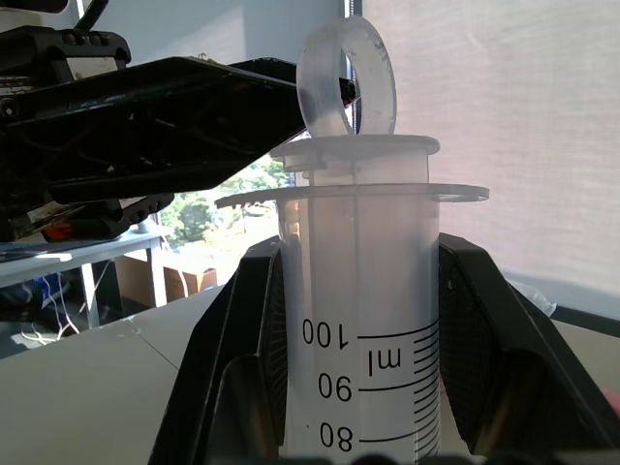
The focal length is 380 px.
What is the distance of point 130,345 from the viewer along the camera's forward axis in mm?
529

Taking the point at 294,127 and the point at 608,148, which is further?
the point at 608,148

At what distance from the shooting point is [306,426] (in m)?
0.08

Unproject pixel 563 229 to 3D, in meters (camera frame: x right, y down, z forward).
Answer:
(0.447, -0.007, 0.653)

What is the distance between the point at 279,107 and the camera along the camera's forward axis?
0.253ft

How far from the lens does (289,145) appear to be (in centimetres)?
8.0

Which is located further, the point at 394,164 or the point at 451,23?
the point at 451,23

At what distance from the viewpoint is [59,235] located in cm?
12.0

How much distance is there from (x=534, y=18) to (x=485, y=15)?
79 millimetres

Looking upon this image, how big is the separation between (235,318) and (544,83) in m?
0.71

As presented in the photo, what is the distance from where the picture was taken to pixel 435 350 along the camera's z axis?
8.2cm

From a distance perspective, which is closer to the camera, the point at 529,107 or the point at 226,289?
the point at 226,289

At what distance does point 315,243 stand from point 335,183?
14 mm

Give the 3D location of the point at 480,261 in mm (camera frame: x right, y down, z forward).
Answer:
(36, 6, 77)

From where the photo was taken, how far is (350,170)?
7.9cm

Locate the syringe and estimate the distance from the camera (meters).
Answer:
(360, 321), 0.076 meters

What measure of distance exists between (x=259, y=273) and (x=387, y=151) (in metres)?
0.04

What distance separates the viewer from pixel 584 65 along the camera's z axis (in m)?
0.56
